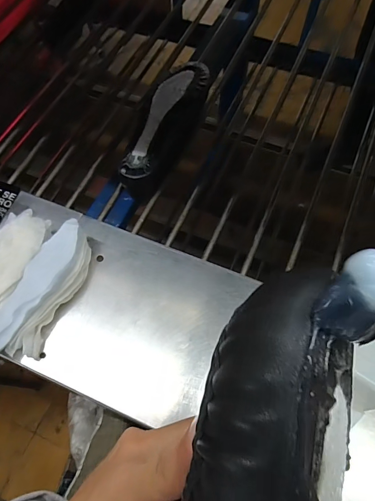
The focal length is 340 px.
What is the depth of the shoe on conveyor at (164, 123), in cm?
61.8
